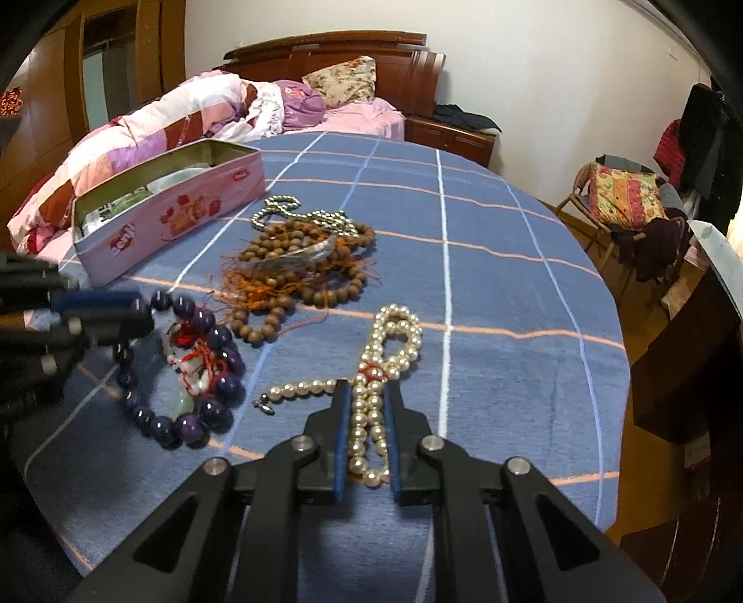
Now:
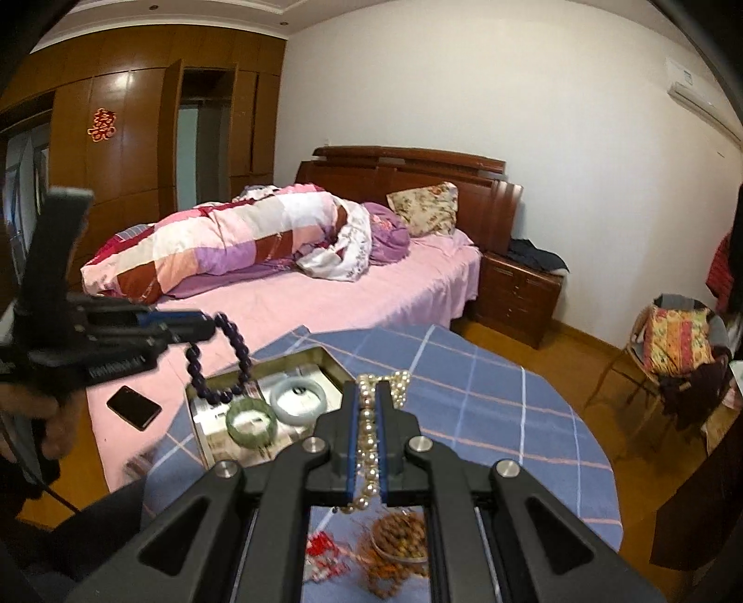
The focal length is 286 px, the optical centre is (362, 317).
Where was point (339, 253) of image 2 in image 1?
[250, 122]
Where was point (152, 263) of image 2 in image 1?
[69, 182]
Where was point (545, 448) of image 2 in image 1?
[473, 192]
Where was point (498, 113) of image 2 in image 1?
out of view
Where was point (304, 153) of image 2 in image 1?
[216, 61]
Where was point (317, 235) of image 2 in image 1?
[227, 113]
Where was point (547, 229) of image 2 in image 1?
[475, 95]
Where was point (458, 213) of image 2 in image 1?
[377, 83]
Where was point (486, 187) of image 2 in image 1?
[405, 57]
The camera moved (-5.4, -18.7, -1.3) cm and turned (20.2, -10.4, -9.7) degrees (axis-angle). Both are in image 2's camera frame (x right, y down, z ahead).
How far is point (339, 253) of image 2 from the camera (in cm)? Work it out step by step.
Same point in image 1: (250, 122)
Lens distortion: too large to triangulate
Depth by eye ≈ 111.7 cm
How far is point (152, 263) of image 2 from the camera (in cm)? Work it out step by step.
Same point in image 1: (69, 182)
Lens distortion: too large to triangulate
Depth by eye ≈ 76.7 cm
